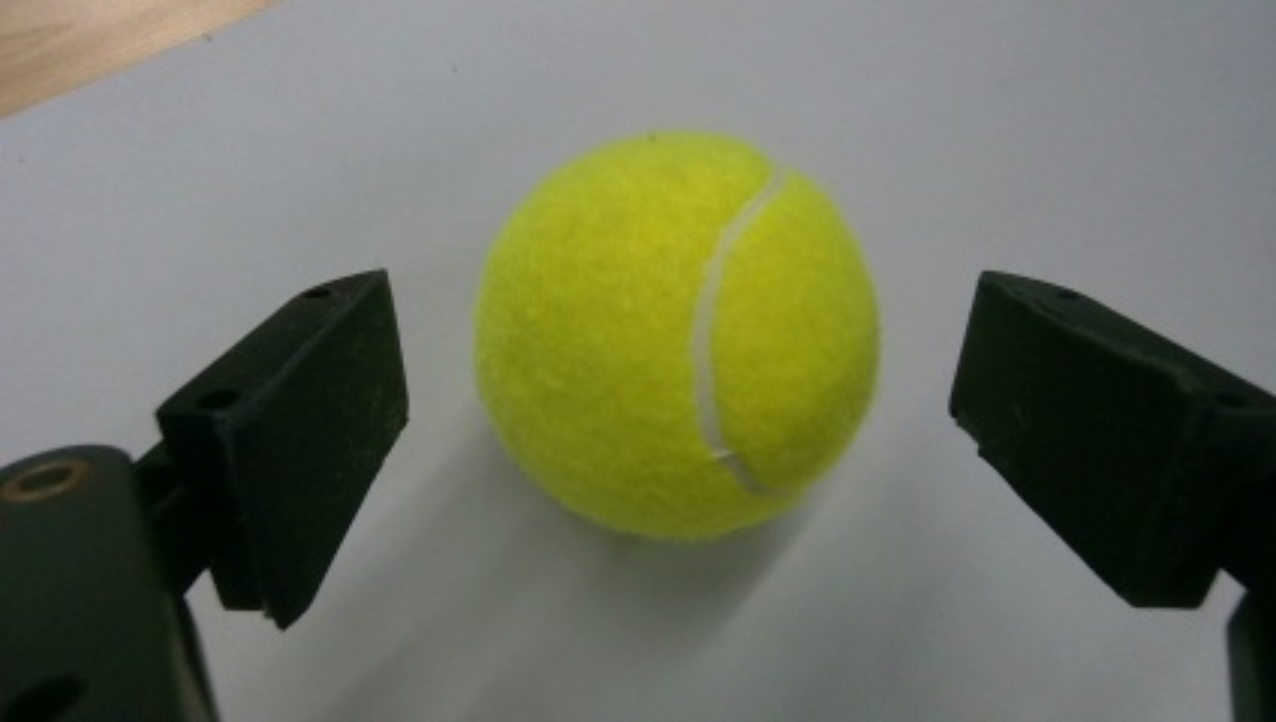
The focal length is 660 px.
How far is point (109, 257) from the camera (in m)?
0.141
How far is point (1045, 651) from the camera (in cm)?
12.5
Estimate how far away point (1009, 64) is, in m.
0.199
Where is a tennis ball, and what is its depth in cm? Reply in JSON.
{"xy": [675, 335], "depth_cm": 7.9}
